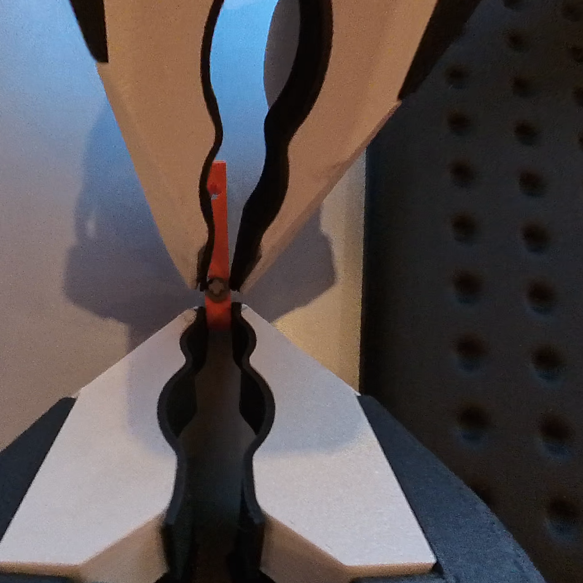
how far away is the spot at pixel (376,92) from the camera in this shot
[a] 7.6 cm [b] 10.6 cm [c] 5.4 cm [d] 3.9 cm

[b] 10.6 cm

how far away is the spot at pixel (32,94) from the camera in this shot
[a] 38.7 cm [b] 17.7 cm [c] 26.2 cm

[b] 17.7 cm

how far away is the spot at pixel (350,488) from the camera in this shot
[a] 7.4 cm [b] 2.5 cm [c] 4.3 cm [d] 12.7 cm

[a] 7.4 cm

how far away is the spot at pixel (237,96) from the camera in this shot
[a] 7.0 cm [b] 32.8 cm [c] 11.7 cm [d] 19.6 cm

[d] 19.6 cm

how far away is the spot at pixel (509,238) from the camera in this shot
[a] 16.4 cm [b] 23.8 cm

[a] 16.4 cm

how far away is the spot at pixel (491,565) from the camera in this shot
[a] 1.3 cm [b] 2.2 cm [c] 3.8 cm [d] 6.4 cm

[d] 6.4 cm

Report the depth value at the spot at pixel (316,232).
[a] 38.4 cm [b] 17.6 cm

[b] 17.6 cm

